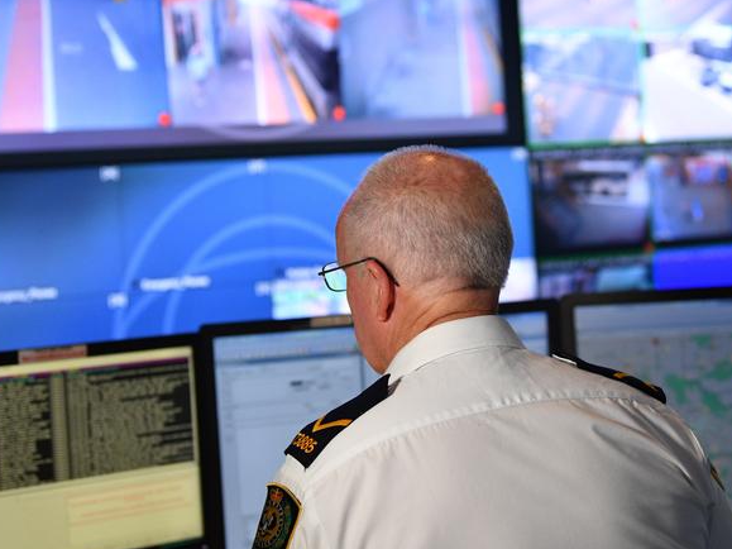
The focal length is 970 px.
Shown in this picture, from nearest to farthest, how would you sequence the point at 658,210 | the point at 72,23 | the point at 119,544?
1. the point at 119,544
2. the point at 72,23
3. the point at 658,210

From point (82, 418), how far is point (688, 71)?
236 centimetres

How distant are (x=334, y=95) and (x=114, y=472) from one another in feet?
5.26

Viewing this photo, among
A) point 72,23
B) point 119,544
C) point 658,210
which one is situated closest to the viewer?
point 119,544

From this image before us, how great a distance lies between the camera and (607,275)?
306cm

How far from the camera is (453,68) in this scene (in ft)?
9.51

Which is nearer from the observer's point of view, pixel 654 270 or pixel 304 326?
pixel 304 326

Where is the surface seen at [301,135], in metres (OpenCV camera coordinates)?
(-0.19, -0.40, 2.79)

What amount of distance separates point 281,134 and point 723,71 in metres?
1.46

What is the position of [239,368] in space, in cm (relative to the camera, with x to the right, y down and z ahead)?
(-20, 15, 154)

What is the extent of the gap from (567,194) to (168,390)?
182cm

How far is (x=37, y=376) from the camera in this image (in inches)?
56.0

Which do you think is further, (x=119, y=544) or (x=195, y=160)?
(x=195, y=160)

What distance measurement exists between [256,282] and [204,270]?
0.15 metres

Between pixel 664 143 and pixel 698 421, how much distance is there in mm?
1594

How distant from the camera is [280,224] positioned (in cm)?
279

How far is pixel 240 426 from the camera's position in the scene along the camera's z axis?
1.53 metres

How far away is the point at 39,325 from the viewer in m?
2.60

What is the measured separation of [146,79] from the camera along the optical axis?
8.74 feet

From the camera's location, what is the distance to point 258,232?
278cm

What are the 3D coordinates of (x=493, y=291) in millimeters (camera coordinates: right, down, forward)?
(148, 20, 1124)

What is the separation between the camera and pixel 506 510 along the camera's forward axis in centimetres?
94

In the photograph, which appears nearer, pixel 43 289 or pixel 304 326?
pixel 304 326
